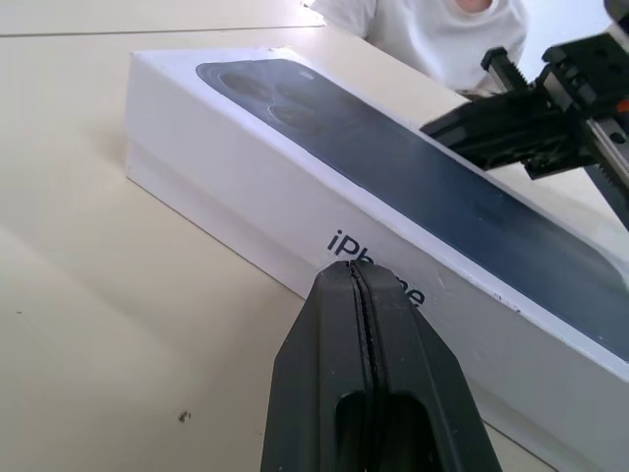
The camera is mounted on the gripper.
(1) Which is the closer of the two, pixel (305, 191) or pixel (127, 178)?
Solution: Pixel (305, 191)
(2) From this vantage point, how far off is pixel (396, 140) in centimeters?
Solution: About 14.9 centimeters
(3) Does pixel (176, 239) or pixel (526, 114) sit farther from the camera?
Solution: Pixel (526, 114)
